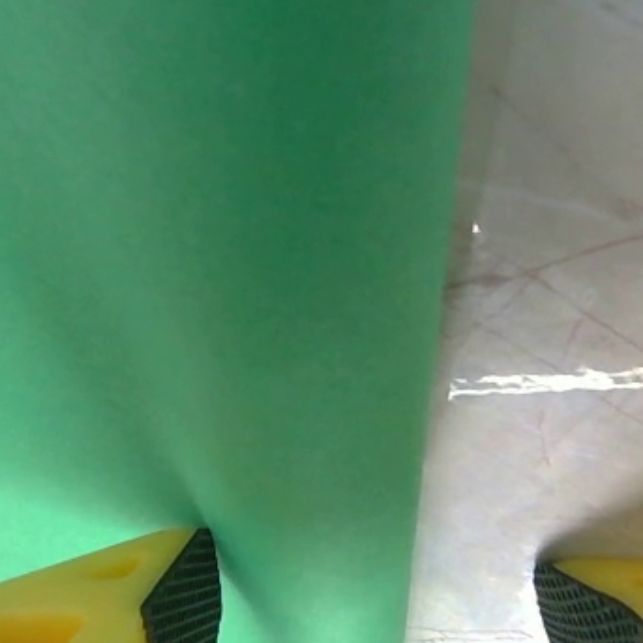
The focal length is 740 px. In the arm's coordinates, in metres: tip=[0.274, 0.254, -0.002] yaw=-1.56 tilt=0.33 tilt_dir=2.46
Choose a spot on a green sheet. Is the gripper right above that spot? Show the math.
Green sheet: at (126, 89)
Spot straight below the gripper: (394, 565)
Offset right in the picture: about -0.019 m
Offset up in the picture: about 0.064 m
Picture right, in the arm's axes = (cos(yaw), sin(yaw)) = (cos(-1.56), sin(-1.56)) = (0.011, -1.000)
Picture up, in the arm's axes = (-sin(yaw), cos(yaw)) = (1.000, 0.011)
Move = offset right * picture right + offset up * picture up = -0.019 * (0.011, -1.000) + 0.064 * (1.000, 0.011) = (0.064, 0.020) m
Target = tip + move = (0.274, 0.254) + (0.064, 0.020) = (0.338, 0.274) m
Length of the move = sqrt(0.064^2 + 0.020^2) = 0.067 m
Lined up (within 0.02 m)? 0.067 >= 0.02, so no
